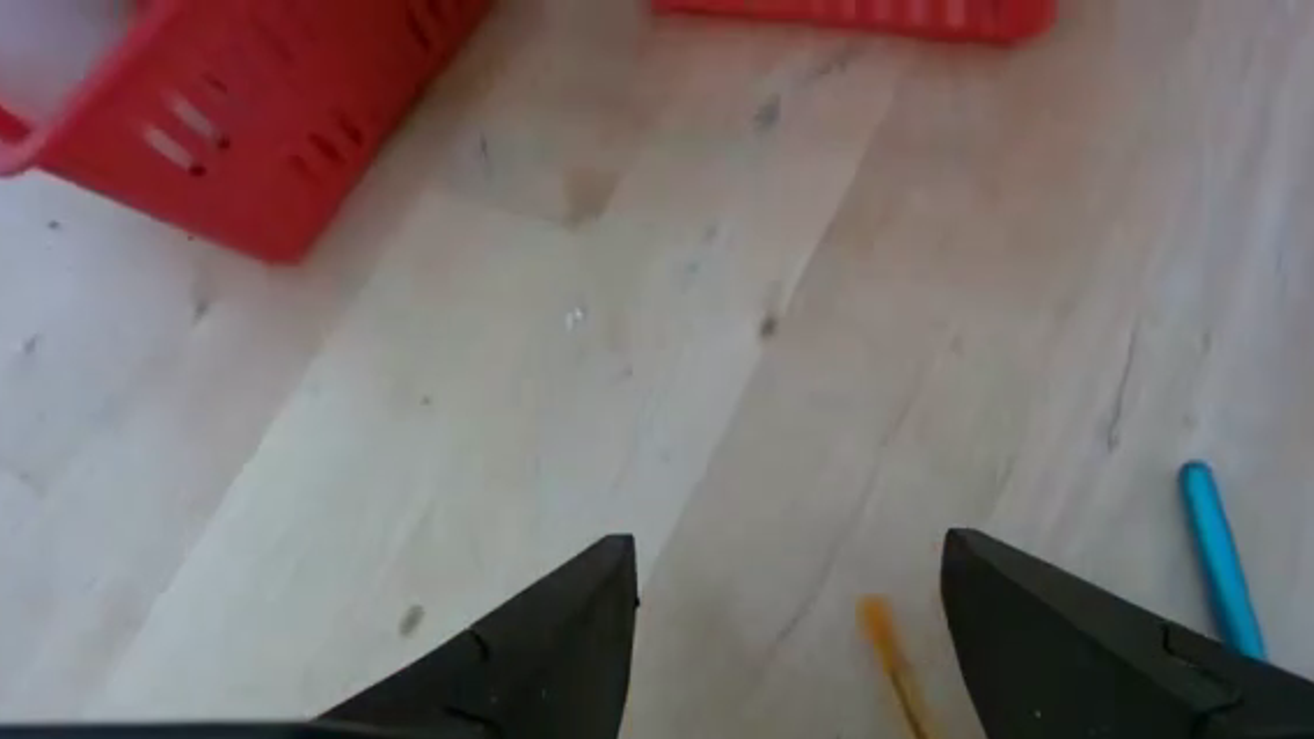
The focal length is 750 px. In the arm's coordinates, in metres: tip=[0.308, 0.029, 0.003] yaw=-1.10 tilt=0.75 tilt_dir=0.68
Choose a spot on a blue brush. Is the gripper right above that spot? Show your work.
Blue brush: at (1220, 557)
Where the gripper would land: (794, 577)
Offset right in the image ≈ 0.063 m
Offset up in the image ≈ 0.000 m
Image right, in the arm's axes = (cos(yaw), sin(yaw)) = (cos(-1.10), sin(-1.10)) = (0.454, -0.891)
Image up, in the arm's axes = (-sin(yaw), cos(yaw)) = (0.891, 0.454)
Move = offset right × image right + offset up × image up = 0.063 × (0.454, -0.891) + 0.000 × (0.891, 0.454) = (0.029, -0.056) m
Target = tip + move = (0.308, 0.029) + (0.029, -0.056) = (0.337, -0.027) m
Length of the move = √(0.029² + (-0.056)²) = 0.063 m
Lined up (within 0.02 m)? 0.063 ≥ 0.02, so no
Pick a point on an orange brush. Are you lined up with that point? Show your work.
Orange brush: at (916, 719)
Where the gripper would land: (794, 577)
Offset right in the image ≈ 0.018 m
Offset up in the image ≈ -0.022 m
Image right, in the arm's axes = (cos(yaw), sin(yaw)) = (cos(-1.10), sin(-1.10)) = (0.454, -0.891)
Image up, in the arm's axes = (-sin(yaw), cos(yaw)) = (0.891, 0.454)
Move = offset right × image right + offset up × image up = 0.018 × (0.454, -0.891) + (-0.022) × (0.891, 0.454) = (-0.011, -0.026) m
Target = tip + move = (0.308, 0.029) + (-0.011, -0.026) = (0.297, 0.003) m
Length of the move = √((-0.011)² + (-0.026)²) = 0.028 m
Lined up (within 0.02 m)? 0.028 ≥ 0.02, so no
